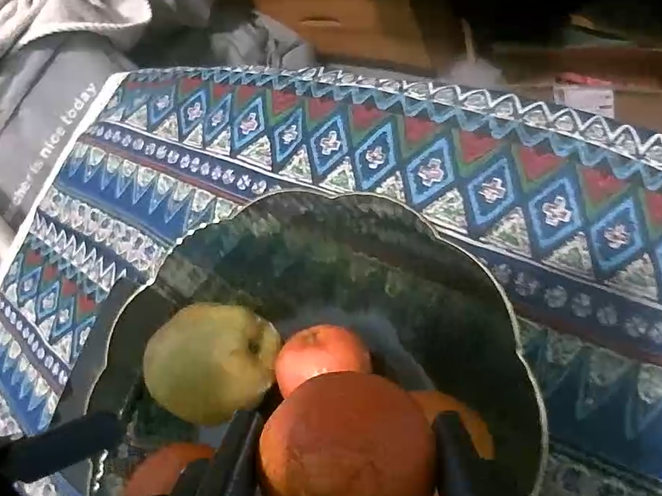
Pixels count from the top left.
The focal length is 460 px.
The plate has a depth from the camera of ten inches.
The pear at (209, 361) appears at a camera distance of eight inches.
